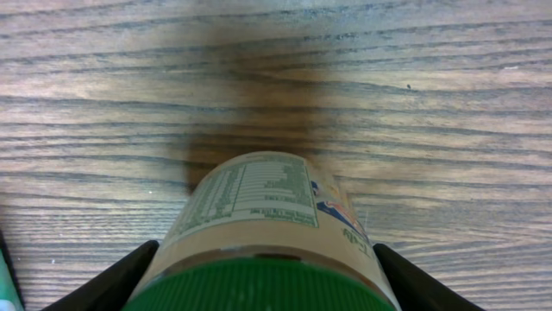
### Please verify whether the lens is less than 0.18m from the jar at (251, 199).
Yes

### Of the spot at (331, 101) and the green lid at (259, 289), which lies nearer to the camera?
The green lid at (259, 289)

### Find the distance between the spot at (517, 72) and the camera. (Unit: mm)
98mm

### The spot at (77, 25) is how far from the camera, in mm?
95mm

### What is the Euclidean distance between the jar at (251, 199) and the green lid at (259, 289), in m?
0.028m

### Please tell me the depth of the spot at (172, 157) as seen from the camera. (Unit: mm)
110mm

